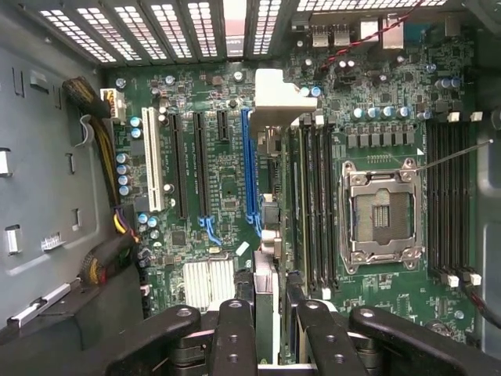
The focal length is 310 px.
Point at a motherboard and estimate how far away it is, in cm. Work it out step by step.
Position in the image: (378, 227)
Edge pixels: (122, 186), (474, 182)
Size in the image = √((474 - 122)² + (186 - 182)²) = 352 px
Physical size ≈ 31.4 cm
Depth = focal length · physical size / size in the image = 310 · 31.4 / 352 = 27.7 cm
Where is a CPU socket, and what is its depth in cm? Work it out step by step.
Position in the image: (380, 201)
Edge pixels: (378, 171), (383, 263)
Size in the image = √((383 - 378)² + (263 - 171)²) = 92 px
Physical size ≈ 8.4 cm
Depth = focal length · physical size / size in the image = 310 · 8.4 / 92 = 28.3 cm
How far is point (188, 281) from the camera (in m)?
0.270
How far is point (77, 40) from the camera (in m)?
0.202
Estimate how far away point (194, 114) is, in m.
0.256
